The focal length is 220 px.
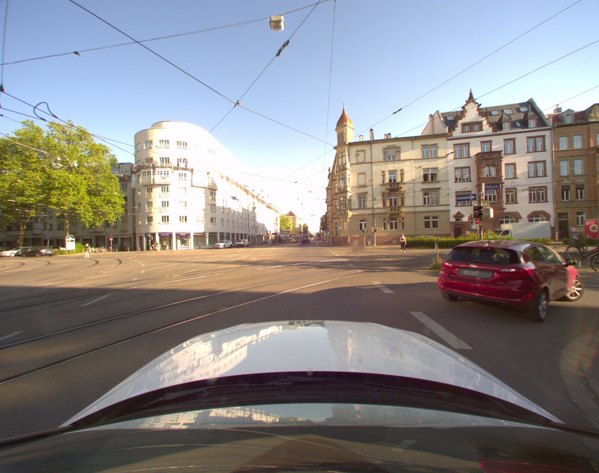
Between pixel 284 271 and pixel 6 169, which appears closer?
pixel 284 271

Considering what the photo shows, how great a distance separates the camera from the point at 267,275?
9.25 m

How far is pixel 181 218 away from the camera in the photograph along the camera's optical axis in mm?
43014

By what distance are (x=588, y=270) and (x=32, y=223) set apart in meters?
88.1

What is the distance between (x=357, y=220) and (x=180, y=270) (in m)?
31.4

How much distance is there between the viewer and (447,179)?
36177 mm

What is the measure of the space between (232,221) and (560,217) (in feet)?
198

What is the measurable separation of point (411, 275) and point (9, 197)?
54.1 m

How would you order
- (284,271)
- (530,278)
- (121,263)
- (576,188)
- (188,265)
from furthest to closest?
1. (576,188)
2. (121,263)
3. (188,265)
4. (284,271)
5. (530,278)

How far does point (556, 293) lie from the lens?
487cm

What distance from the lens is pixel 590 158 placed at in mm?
32545

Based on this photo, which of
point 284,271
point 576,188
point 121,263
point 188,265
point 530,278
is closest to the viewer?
point 530,278

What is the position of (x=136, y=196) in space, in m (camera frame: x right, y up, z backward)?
(-32.76, 7.51, -43.87)

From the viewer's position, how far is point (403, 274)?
8649 mm

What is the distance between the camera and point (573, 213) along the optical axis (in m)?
32.9

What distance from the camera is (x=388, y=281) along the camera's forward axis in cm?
746

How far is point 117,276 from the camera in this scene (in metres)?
10.3

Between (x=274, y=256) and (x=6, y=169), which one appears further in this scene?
(x=6, y=169)

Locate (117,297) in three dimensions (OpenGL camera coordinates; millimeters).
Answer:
(-5133, -1679, -6160)

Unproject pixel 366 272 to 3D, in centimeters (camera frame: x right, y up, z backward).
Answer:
(269, -156, -957)

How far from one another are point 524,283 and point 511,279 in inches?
6.3

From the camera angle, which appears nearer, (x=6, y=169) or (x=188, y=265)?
(x=188, y=265)

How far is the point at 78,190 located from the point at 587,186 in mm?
75449
